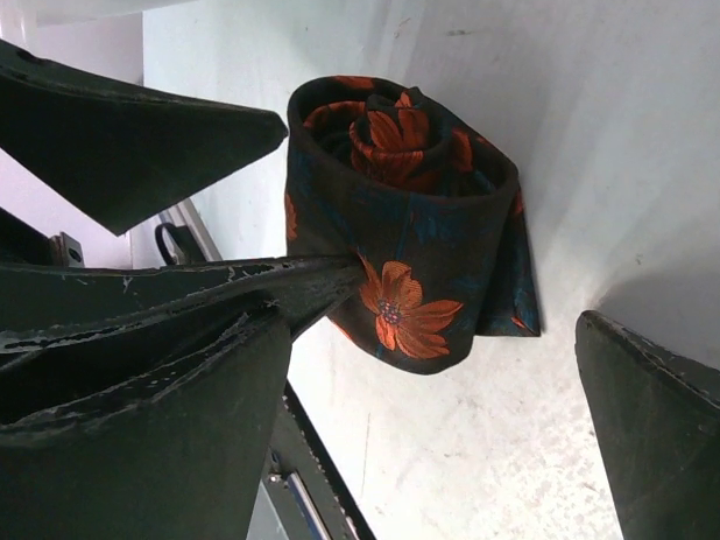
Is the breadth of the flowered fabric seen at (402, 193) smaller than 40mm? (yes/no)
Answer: No
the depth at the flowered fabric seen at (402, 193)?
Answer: 13.4cm, roughly.
